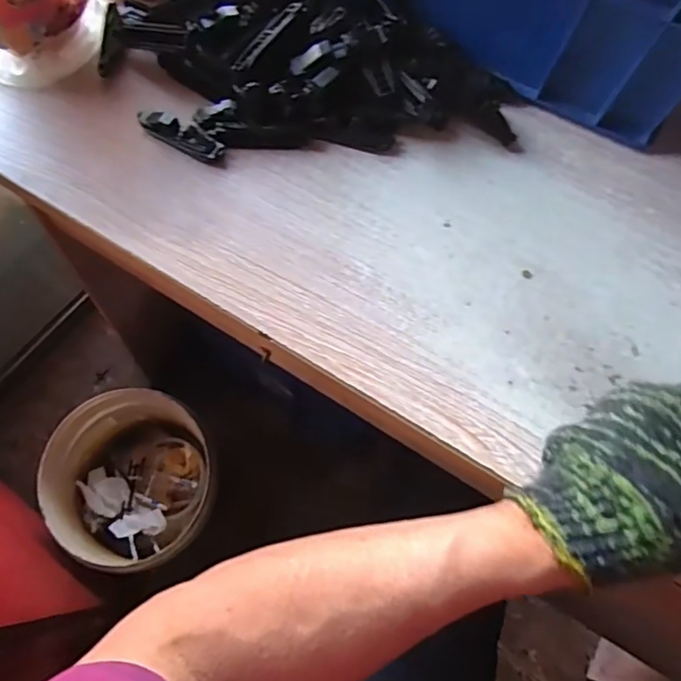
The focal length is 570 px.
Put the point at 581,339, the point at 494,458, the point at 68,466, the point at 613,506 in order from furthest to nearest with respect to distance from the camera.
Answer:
1. the point at 68,466
2. the point at 581,339
3. the point at 494,458
4. the point at 613,506

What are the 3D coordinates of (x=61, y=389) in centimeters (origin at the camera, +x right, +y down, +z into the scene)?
(-55.8, 9.8, 107.9)

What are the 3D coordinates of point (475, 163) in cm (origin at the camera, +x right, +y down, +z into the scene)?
(10.2, -13.8, 45.3)

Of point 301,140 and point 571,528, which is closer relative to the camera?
point 571,528

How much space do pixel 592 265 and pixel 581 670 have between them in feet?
2.833

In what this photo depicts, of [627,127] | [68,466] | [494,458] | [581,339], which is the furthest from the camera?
[68,466]

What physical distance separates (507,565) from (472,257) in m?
0.210

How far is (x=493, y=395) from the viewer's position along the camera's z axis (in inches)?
15.33

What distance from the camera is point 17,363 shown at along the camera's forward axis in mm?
1033

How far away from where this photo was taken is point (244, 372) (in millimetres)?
967

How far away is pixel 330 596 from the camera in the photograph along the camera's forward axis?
30.4 cm

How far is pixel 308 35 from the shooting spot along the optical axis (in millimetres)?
433

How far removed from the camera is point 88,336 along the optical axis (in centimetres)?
110.1

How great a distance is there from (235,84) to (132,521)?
2.480ft

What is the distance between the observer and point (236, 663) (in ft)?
0.946

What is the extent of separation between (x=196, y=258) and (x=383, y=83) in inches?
7.90

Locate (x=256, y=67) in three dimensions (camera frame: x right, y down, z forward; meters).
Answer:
(-0.065, -0.210, 0.422)

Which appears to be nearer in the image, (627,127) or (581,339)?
(581,339)

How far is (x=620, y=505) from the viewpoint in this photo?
0.300 meters

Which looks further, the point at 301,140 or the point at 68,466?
the point at 68,466

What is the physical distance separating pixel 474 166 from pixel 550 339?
145 mm

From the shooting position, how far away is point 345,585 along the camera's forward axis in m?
0.306

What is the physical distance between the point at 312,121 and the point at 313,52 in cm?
5.3
